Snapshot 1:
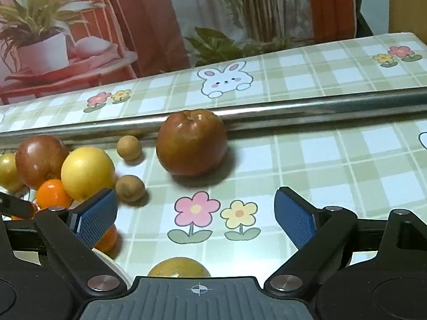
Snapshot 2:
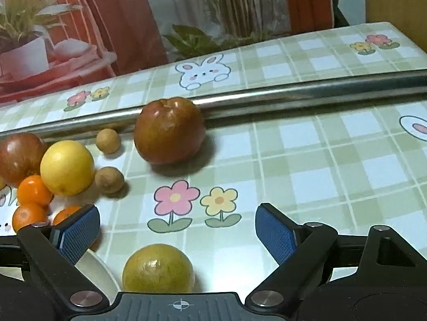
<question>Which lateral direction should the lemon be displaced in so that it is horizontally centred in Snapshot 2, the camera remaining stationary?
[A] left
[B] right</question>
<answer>[B]</answer>
